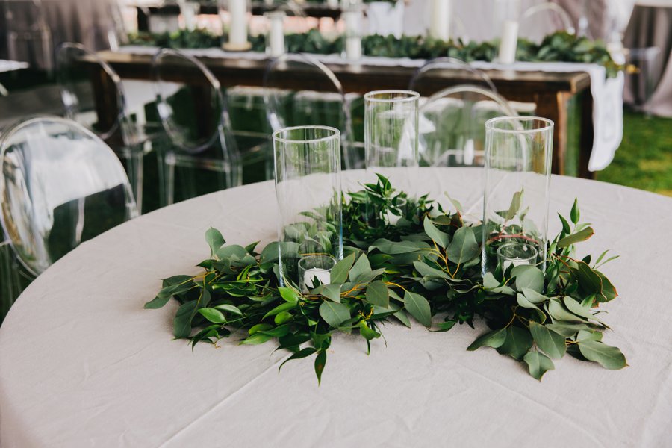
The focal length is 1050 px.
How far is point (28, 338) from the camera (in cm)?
150.7
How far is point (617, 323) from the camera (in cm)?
149.8
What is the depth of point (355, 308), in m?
1.487
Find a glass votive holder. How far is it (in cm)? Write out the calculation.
Position in the image: (517, 254)
Edge pixels: (497, 256), (537, 252)
Span in the image = √((537 − 497)² + (256 − 252)²) = 40 px
True span ≈ 5.9 cm
Distance from the camera = focal length × true span ÷ span in the image = 1050 × 5.9 ÷ 40 = 154.9 cm
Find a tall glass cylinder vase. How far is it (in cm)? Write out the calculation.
Position in the image: (308, 204)
Edge pixels: (308, 126), (309, 289)
Span in the image = √((309 − 308)² + (289 − 126)²) = 163 px
True span ≈ 23.3 cm
Distance from the camera = focal length × true span ÷ span in the image = 1050 × 23.3 ÷ 163 = 150.1 cm
